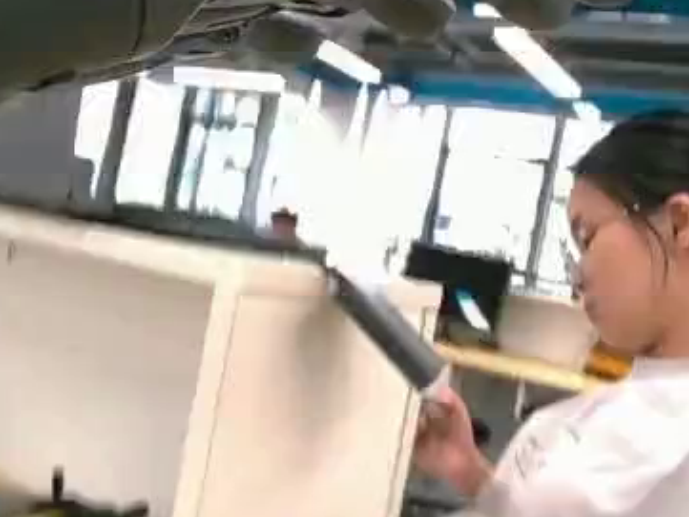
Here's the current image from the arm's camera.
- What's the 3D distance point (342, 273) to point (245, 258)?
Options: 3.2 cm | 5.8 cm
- 5.8 cm
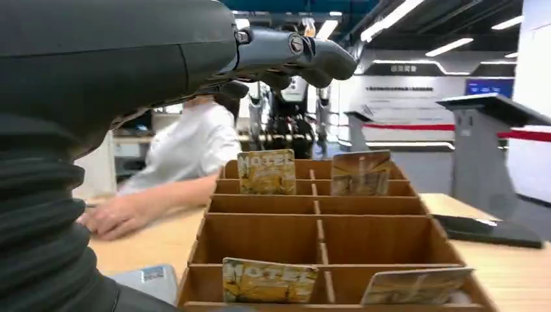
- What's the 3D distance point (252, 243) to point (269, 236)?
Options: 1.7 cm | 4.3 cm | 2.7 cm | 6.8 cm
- 1.7 cm
